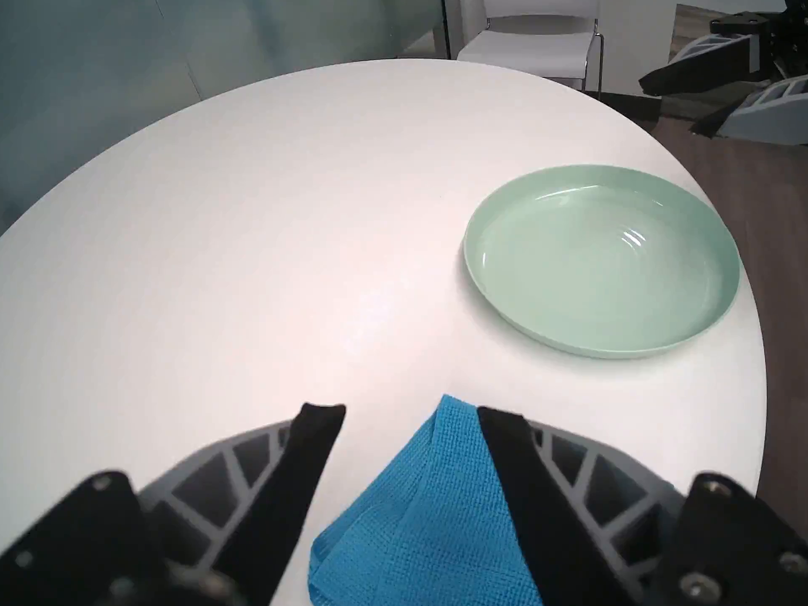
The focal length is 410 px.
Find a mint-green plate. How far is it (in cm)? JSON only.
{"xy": [602, 260], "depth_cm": 28.7}
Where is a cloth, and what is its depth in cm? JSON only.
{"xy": [419, 573], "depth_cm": 16.4}
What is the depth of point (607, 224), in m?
0.311
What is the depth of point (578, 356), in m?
0.242
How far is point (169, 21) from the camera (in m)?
0.737
